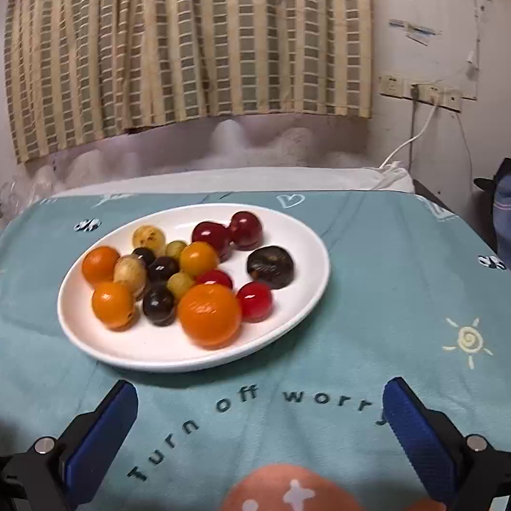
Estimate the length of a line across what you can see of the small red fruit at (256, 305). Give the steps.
Actual size ≈ 3.1 cm
Endpoints: (250, 282), (261, 320)
Size in pixels = √((261 − 250)² + (320 − 282)²) = 40 px
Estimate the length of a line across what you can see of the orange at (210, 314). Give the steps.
Actual size ≈ 4.3 cm
Endpoints: (183, 328), (237, 301)
Size in pixels = √((237 − 183)² + (328 − 301)²) = 60 px
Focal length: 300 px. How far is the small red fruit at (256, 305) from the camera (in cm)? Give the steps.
Distance = focal length × actual size / size in pixels = 300 × 3.1 / 40 = 23.2 cm
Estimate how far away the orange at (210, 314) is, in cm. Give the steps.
Distance = focal length × actual size / size in pixels = 300 × 4.3 / 60 = 21.5 cm
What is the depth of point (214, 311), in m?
0.197
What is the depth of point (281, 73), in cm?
75.7
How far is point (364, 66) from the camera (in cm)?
64.9
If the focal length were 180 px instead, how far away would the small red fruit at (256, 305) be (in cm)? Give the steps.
Distance = focal length × actual size / size in pixels = 180 × 3.1 / 40 = 13.9 cm
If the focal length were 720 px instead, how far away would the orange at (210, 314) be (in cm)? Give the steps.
Distance = focal length × actual size / size in pixels = 720 × 4.3 / 60 = 51.6 cm
